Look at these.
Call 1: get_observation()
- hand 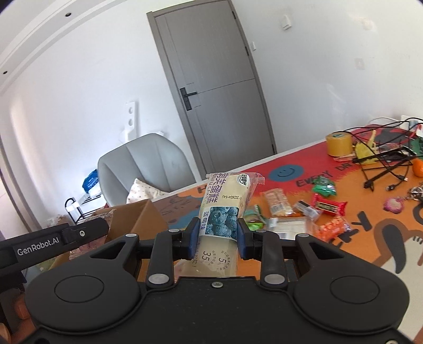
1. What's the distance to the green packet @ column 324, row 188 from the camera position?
About 12.6 inches
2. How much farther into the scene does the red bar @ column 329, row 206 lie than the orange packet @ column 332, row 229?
About 1.8 inches
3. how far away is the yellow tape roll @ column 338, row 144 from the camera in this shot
About 17.4 inches
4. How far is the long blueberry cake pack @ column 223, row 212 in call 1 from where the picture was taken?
About 5.3 inches
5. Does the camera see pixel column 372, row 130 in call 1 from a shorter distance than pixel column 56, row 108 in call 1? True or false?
True
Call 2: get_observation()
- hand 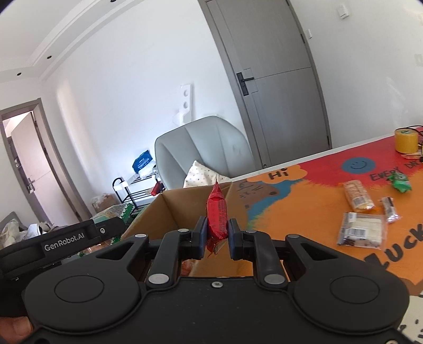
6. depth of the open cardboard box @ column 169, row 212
About 14.9 inches
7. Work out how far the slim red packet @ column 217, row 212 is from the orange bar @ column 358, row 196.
About 10.9 inches
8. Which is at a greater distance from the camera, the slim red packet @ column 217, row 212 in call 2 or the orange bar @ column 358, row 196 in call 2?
The orange bar
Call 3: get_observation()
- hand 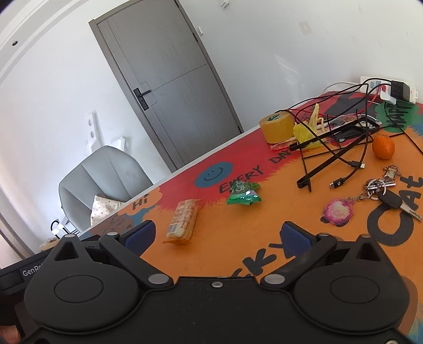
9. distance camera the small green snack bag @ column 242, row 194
About 11.3 inches
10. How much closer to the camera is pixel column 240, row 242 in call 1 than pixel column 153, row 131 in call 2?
72.7 inches
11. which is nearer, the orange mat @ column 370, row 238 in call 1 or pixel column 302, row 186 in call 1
The orange mat @ column 370, row 238 in call 1
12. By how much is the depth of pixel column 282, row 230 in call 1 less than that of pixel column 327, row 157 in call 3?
1.7 inches
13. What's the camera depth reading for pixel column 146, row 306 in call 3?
About 1.7 inches
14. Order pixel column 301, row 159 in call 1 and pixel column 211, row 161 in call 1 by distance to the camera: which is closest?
Pixel column 301, row 159 in call 1
